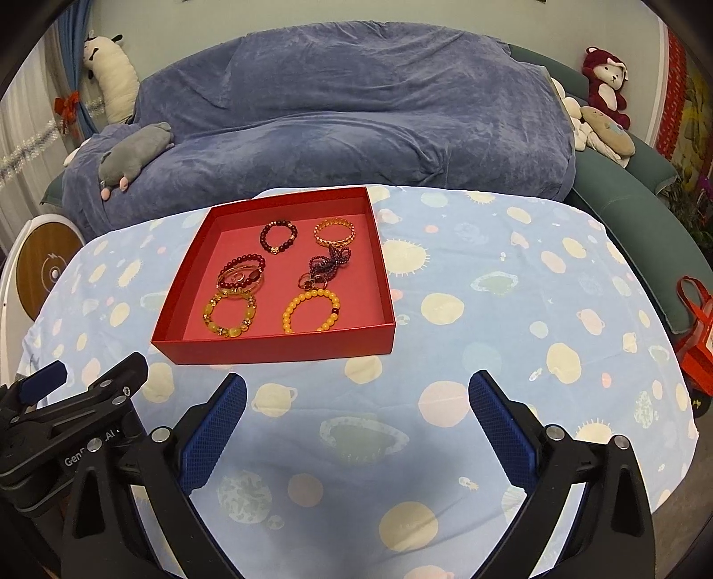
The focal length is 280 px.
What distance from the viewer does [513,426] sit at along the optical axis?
67 mm

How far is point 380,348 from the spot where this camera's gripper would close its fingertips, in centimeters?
12.1

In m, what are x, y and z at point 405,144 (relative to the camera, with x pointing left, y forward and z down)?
(-0.151, 0.776, -0.498)

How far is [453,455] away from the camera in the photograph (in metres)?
0.20

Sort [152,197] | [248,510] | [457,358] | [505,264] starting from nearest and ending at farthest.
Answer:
[248,510] → [457,358] → [505,264] → [152,197]

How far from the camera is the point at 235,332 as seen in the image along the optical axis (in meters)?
0.27

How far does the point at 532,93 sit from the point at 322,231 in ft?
4.08

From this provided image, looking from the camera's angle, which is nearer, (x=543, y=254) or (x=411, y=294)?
(x=411, y=294)

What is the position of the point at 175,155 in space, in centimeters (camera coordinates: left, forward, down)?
(76.5, 85.3, -60.6)

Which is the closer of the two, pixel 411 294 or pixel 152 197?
pixel 411 294

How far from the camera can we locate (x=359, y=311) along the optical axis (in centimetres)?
29.2

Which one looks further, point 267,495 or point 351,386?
point 351,386

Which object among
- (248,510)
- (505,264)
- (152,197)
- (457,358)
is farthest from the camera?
(152,197)

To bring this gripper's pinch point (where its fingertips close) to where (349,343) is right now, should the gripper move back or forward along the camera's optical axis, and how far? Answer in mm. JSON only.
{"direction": "forward", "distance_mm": 108}

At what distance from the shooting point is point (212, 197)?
804 mm

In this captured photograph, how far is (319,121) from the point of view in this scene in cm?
86.5

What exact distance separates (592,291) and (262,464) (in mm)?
462

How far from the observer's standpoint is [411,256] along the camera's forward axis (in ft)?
1.13

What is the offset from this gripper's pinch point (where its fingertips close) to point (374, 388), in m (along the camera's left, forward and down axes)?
(-0.014, 0.109, 0.043)

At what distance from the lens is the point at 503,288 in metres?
0.31

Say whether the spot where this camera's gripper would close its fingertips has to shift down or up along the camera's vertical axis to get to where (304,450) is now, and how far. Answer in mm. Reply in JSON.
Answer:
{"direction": "down", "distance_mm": 90}

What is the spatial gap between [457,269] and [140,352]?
0.41 m

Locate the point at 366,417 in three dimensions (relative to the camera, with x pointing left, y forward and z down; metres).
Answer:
(-0.008, 0.222, 0.100)

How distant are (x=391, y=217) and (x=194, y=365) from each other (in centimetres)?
32.7

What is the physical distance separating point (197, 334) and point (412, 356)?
0.781 feet

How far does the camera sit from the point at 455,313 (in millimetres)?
286

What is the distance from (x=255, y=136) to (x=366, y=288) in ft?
2.97
